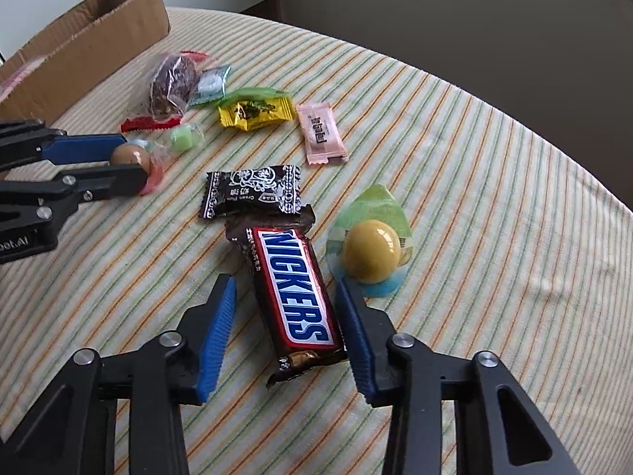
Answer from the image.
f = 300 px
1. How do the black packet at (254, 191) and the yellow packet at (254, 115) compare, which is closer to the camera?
The black packet.
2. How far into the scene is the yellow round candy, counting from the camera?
0.116 m.
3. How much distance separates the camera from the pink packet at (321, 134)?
0.163 m.
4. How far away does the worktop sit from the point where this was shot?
0.139 m.
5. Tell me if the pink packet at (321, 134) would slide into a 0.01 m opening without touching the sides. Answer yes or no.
No.
